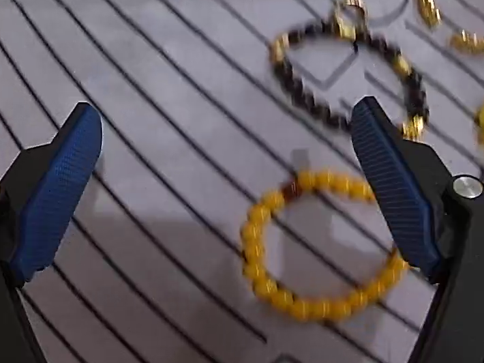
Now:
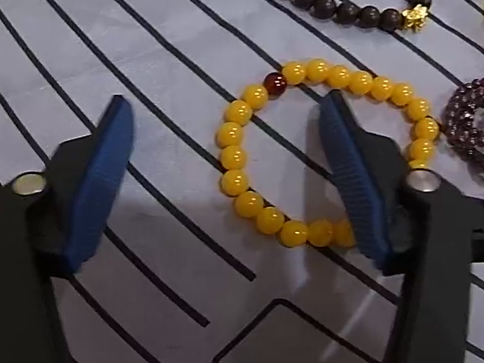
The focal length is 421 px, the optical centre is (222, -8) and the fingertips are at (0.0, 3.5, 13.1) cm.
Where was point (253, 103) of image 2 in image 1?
[271, 205]
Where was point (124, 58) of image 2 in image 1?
[160, 159]
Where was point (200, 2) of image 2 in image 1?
[227, 111]
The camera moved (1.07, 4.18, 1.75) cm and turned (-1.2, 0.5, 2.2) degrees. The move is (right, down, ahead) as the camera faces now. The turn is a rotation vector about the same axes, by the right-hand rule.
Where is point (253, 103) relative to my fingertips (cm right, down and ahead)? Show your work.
Match in image 1: (271, 205)
Lens distortion: too large to triangulate
Depth by eye ≈ 12.6 cm
Right of the camera = (x - centre x) * depth / focal length = (253 - 222) * 12.6 / 421 = 0.9 cm
Down from the camera = (y - centre y) * depth / focal length = (103 - (-8)) * 12.6 / 421 = 3.3 cm
Offset = (right, down, depth) - fingertips = (0.9, 3.3, 12.6) - (0.0, 3.5, 13.1) = (0.9, -0.2, -0.5) cm
If I closed now, would that point be between the fingertips? yes
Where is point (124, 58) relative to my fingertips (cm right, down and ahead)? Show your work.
Match in image 1: (160, 159)
Lens distortion: too large to triangulate
Depth by eye ≈ 13.8 cm
Right of the camera = (x - centre x) * depth / focal length = (124 - 222) * 13.8 / 421 = -3.2 cm
Down from the camera = (y - centre y) * depth / focal length = (58 - (-8)) * 13.8 / 421 = 2.2 cm
Offset = (right, down, depth) - fingertips = (-3.2, 2.2, 13.8) - (0.0, 3.5, 13.1) = (-3.2, -1.3, 0.7) cm
If I closed now, would that point be between the fingertips? maybe
